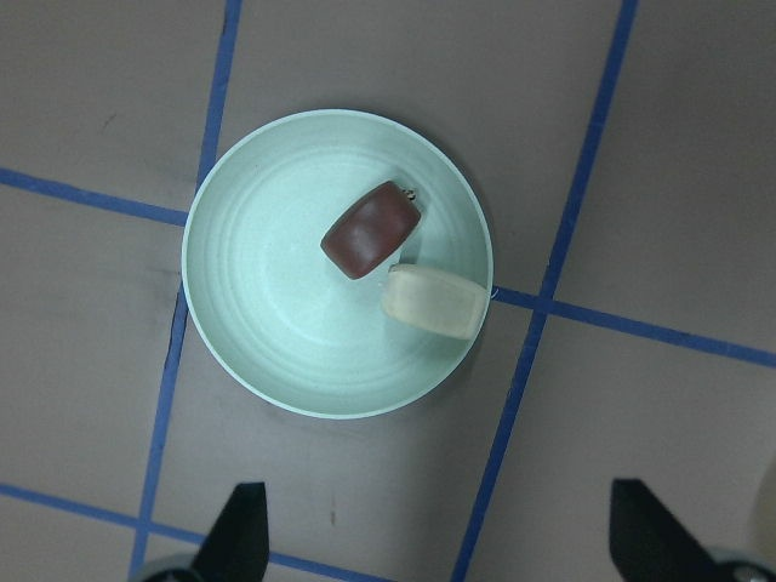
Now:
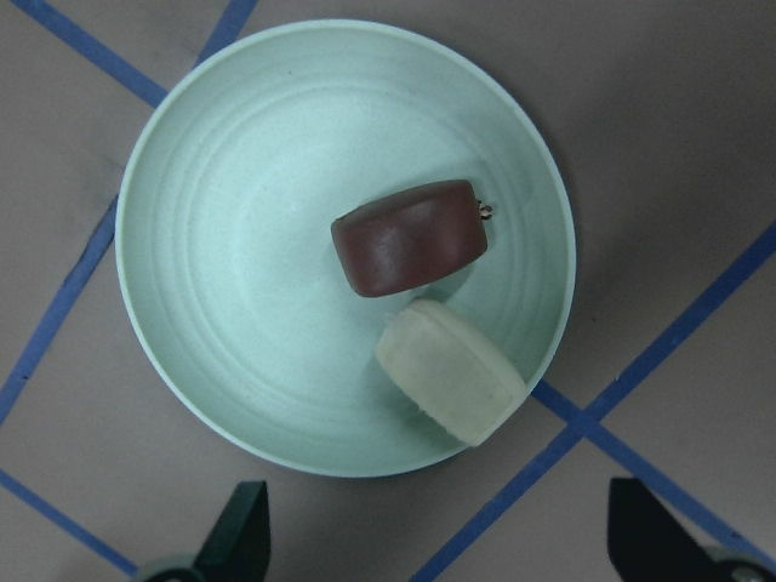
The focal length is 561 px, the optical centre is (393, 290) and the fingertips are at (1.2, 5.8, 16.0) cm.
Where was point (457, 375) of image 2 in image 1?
[436, 297]
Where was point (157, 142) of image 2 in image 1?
[193, 243]
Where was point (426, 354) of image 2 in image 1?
[412, 294]
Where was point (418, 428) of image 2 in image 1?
[435, 355]
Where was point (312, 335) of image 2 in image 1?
[340, 326]
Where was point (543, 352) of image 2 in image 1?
[486, 264]
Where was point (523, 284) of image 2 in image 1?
[456, 229]
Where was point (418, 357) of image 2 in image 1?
[408, 298]
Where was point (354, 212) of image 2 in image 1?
[330, 230]
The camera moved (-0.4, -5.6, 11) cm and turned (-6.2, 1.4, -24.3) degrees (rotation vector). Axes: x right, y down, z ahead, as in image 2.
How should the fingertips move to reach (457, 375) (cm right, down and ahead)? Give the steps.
In image 1: (436, 297)
Lens distortion: small
Corrected for the turn = (436, 297) rotated by (6.2, -1.4, 24.3) degrees = (429, 252)
Shift in y = 252 - 375 = -123 px
Pixels from centre = 252 - 290 = -38 px
Depth = (focal length * move down - pixels from centre * move ahead) / shift = (561 * (-5.6) - (-38) * 11) / (-123) = (-3141.6 - (-418)) / (-123) = -2723.6 / (-123) = 22.1 cm
Right of the camera = (x - centre x) * depth / focal length = (457 - 393) * 22.1 / 561 = 2.5 cm
Down from the camera = (y - centre y) * depth / focal length = (375 - 290) * 22.1 / 561 = 3.3 cm
From the fingertips = (right, down, depth) - fingertips = (2.5, 3.3, 22.1) - (1.2, 5.8, 16.0) = (1.3, -2.5, 6.1) cm
Would the fingertips close on that exact spot? no
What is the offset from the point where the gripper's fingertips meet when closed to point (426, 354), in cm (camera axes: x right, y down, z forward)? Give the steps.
In image 1: (412, 294)
Lens distortion: small
Corrected for the turn = (412, 294) rotated by (6.2, -1.4, 24.3) degrees = (408, 240)
Shift in y = 240 - 354 = -114 px
Pixels from centre = 240 - 290 = -50 px
Depth = (focal length * move down - pixels from centre * move ahead) / shift = (561 * (-5.6) - (-50) * 11) / (-114) = (-3141.6 - (-550)) / (-114) = -2591.6 / (-114) = 22.7 cm
Right of the camera = (x - centre x) * depth / focal length = (426 - 393) * 22.7 / 561 = 1.3 cm
Down from the camera = (y - centre y) * depth / focal length = (354 - 290) * 22.7 / 561 = 2.6 cm
From the fingertips = (right, down, depth) - fingertips = (1.3, 2.6, 22.7) - (1.2, 5.8, 16.0) = (0.1, -3.2, 6.7) cm
Would the fingertips close on that exact spot? no
